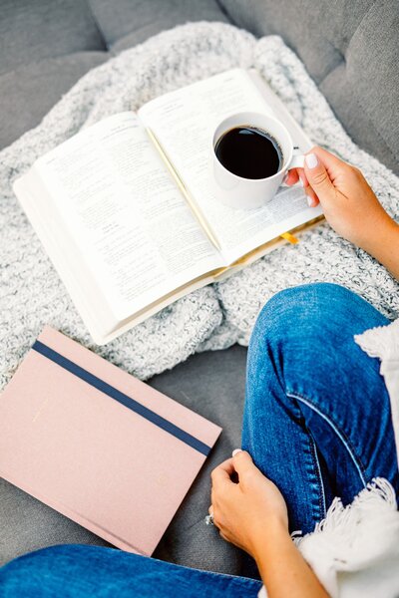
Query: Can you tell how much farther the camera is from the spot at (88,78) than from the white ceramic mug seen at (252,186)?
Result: 0.144 m
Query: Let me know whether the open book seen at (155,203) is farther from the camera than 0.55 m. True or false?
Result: true
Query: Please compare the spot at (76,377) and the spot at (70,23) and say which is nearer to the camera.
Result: the spot at (76,377)
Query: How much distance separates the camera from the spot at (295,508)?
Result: 0.660 m
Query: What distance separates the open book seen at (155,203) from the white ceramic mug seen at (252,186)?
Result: 0.112 m
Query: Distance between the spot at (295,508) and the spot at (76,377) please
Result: 0.269 m
